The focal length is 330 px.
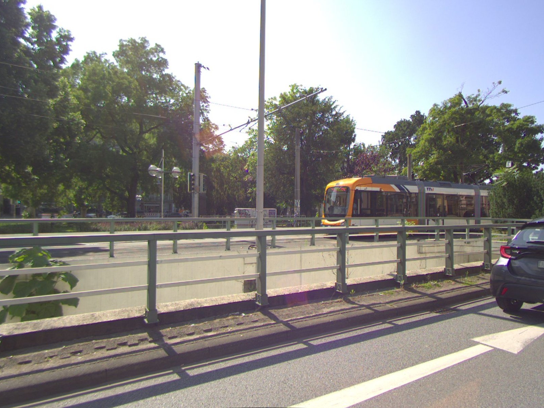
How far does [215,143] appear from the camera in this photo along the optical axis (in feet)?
119

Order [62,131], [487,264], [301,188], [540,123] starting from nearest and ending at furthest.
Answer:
1. [487,264]
2. [62,131]
3. [301,188]
4. [540,123]

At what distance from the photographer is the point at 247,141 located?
173 feet

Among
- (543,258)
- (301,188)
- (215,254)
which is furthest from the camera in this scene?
(301,188)

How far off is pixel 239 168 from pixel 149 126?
15.7 m

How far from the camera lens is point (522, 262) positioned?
445 cm

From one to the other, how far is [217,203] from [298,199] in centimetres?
1980

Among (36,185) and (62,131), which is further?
(36,185)

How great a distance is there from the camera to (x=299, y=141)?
93.8 feet

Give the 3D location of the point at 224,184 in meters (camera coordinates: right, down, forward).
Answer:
(-6.26, -2.44, 43.79)

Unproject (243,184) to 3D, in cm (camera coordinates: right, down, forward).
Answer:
(-429, -275, 4948)

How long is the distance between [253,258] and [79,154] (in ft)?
86.9

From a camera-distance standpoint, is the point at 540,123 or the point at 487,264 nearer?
the point at 487,264

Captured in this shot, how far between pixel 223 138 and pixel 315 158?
1149 centimetres

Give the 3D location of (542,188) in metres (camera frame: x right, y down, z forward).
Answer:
(11.41, -0.61, 14.34)

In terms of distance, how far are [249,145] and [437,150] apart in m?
26.4

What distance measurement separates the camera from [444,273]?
6928mm

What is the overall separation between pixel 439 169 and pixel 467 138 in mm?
5347

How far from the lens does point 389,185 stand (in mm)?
18840

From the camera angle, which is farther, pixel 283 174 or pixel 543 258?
pixel 283 174

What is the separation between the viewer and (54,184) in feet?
127

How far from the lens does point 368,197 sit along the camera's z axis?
18.1 metres

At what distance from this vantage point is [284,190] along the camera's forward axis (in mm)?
29610
